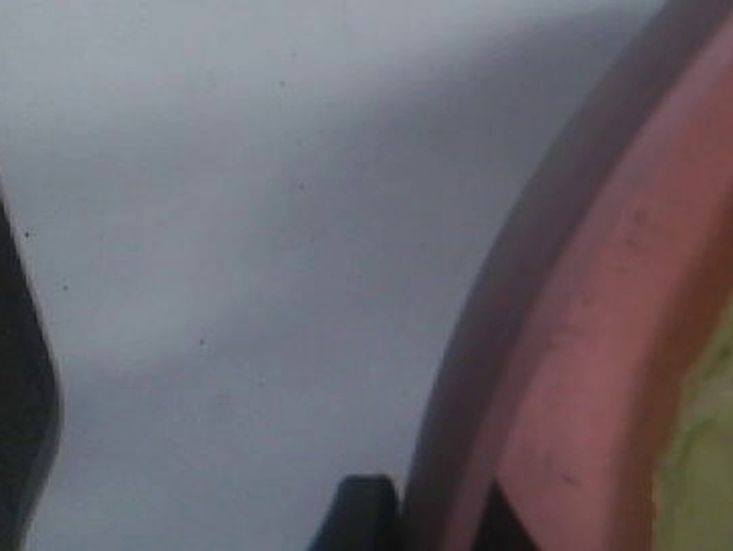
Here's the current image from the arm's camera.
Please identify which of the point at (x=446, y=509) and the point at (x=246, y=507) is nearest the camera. The point at (x=446, y=509).
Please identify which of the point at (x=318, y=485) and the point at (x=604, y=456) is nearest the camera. The point at (x=604, y=456).
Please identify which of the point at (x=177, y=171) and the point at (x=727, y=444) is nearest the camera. The point at (x=727, y=444).
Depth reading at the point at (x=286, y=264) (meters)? Approx. 0.276 meters.
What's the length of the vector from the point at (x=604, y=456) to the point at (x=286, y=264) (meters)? Approx. 0.160 meters.
